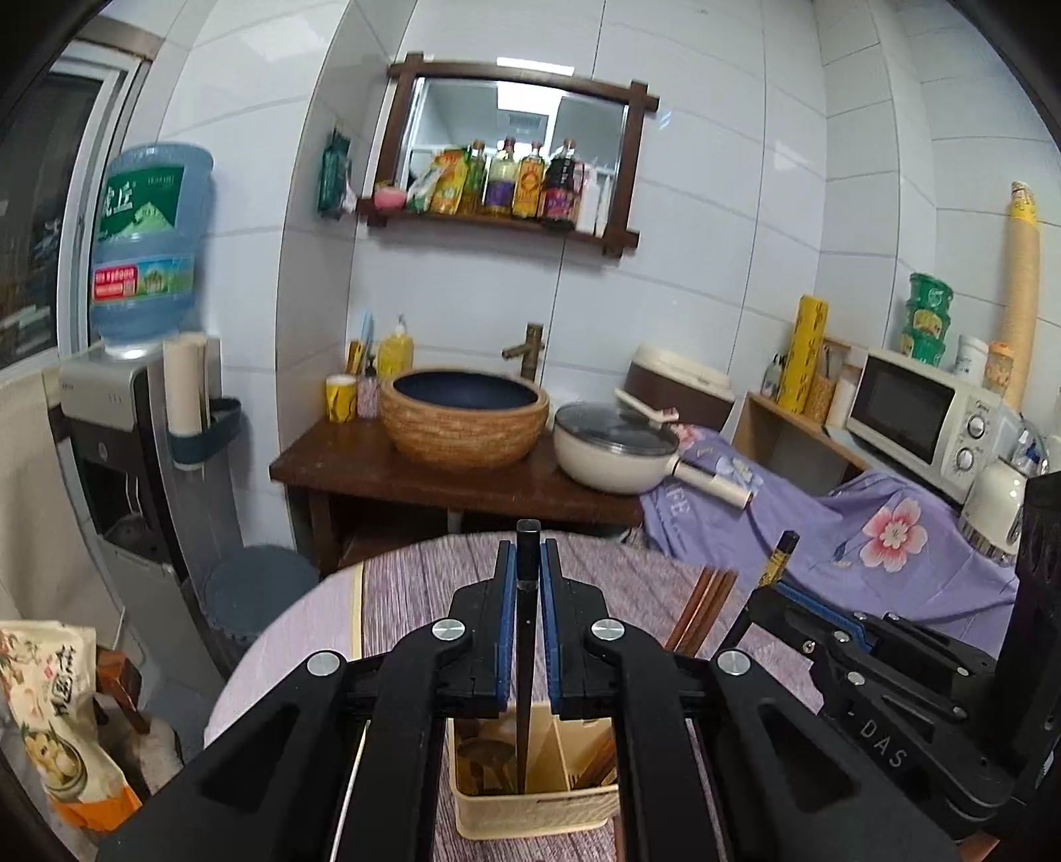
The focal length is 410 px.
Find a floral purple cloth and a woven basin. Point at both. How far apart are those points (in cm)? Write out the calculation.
Floral purple cloth: pixel (860, 525), depth ≈ 65.0 cm
Woven basin: pixel (443, 417), depth ≈ 74.7 cm
Difference across the image ≈ 90.1 cm
Depth difference = 74.7 - 65.0 = 9.7 cm
Straight-line distance = sqrt(difference across the image^2 + depth difference^2) = sqrt(90.1^2 + 9.7^2) = 90.6 cm
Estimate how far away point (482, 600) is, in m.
0.09
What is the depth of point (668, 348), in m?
1.16
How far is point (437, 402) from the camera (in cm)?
100.8
